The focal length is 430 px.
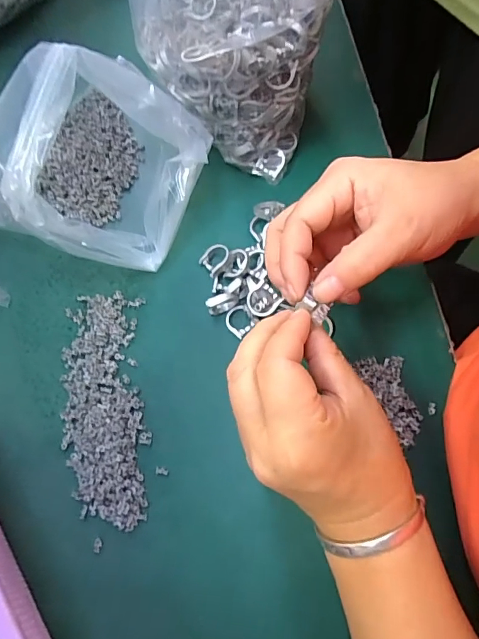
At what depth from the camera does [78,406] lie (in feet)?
1.044

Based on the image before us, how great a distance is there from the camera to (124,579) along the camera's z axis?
0.282 metres

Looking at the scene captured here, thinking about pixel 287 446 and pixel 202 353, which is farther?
pixel 202 353

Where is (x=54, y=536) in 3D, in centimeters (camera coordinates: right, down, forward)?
(-12.6, 14.7, 29.3)

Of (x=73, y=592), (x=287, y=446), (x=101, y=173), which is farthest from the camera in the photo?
(x=101, y=173)

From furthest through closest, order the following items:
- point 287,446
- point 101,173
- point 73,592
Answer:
1. point 101,173
2. point 73,592
3. point 287,446

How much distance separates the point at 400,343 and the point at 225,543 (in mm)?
184

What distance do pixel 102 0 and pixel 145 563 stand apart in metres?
0.564

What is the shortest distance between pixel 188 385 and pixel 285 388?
0.512 ft

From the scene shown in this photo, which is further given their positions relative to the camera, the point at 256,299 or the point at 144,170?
the point at 144,170

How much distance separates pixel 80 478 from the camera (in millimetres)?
302

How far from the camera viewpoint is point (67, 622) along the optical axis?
276mm

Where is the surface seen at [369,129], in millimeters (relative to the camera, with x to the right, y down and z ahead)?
(125, -183, 416)

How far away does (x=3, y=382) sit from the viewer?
13.15 inches

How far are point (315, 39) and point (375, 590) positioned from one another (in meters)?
0.337

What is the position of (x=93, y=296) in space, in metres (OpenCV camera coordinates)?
(-0.118, -0.019, 0.350)

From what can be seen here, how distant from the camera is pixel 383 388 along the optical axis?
302 mm

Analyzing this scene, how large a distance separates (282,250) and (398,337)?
0.134 meters

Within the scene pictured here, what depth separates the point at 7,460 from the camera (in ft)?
1.029

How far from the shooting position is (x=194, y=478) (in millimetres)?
303

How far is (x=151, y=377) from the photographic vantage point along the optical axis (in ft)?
1.075

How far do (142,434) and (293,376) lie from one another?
6.51 inches
